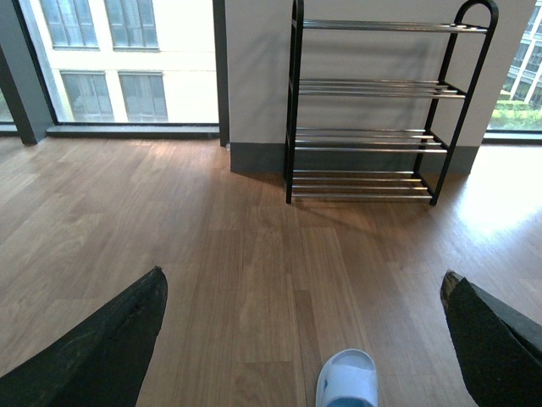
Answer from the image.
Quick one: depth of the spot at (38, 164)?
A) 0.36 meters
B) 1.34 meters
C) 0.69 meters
B
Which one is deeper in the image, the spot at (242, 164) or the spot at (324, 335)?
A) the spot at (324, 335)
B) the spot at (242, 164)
B
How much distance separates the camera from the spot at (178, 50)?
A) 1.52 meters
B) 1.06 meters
A
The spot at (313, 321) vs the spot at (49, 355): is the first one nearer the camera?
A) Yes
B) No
B
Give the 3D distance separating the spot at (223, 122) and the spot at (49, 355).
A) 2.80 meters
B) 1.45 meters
B
